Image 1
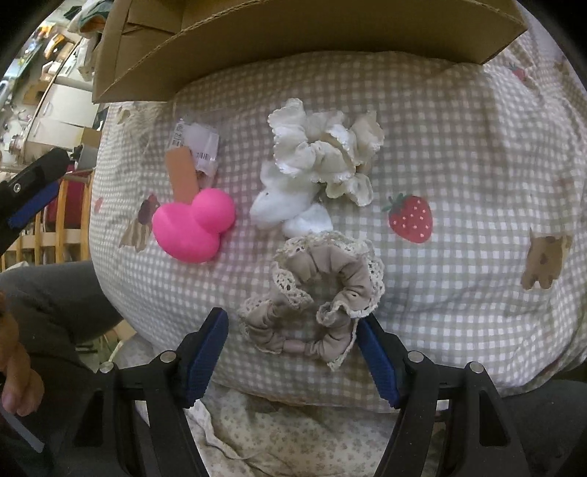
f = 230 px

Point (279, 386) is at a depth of 12 centimeters.
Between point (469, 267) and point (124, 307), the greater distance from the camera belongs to point (124, 307).
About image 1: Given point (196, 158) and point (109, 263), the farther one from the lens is point (109, 263).
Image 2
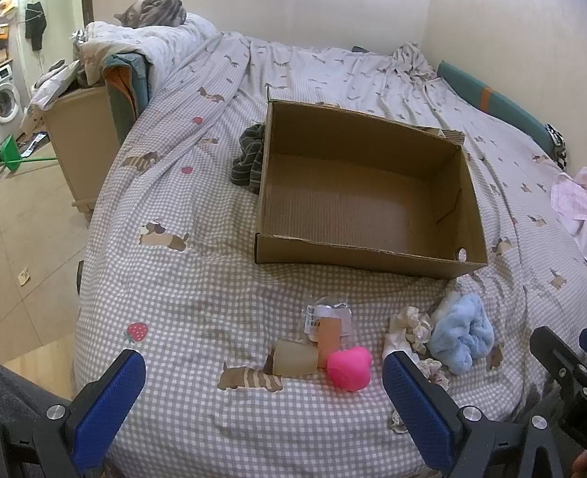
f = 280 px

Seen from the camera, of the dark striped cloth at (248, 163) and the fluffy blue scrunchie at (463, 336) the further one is the dark striped cloth.
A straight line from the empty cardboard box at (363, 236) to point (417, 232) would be 9 centimeters long.
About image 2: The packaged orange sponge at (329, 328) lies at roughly 28 centimeters from the camera.
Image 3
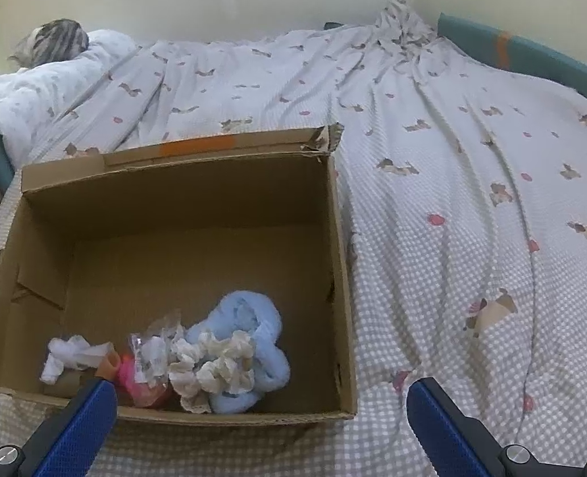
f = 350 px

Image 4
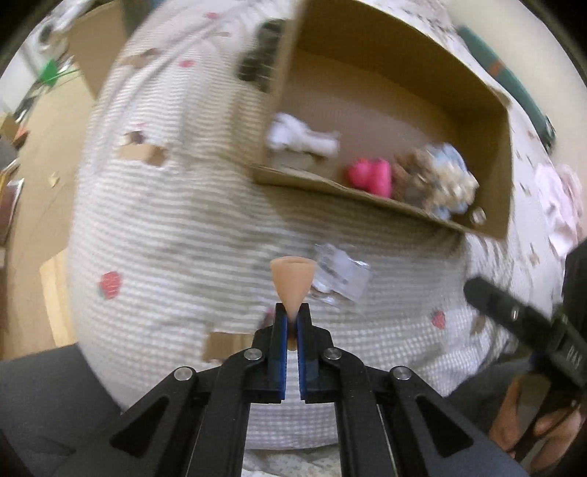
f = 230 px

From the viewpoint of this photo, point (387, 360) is 19 centimeters away.
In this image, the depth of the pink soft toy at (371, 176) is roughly 20 centimeters.
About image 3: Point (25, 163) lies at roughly 53 centimeters from the camera.
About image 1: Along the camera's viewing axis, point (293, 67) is 11 centimeters out.
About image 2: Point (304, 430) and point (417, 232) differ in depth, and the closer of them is point (304, 430).
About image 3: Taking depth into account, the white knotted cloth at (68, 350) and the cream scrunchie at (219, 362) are 17 centimeters apart.
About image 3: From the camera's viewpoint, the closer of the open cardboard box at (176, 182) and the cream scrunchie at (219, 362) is the cream scrunchie.
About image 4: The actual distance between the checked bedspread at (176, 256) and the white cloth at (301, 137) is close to 15 centimeters.
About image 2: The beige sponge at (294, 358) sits 25 centimeters from the camera.
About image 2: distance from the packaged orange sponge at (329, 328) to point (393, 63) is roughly 168 centimeters
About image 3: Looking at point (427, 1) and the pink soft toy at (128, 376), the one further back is point (427, 1).
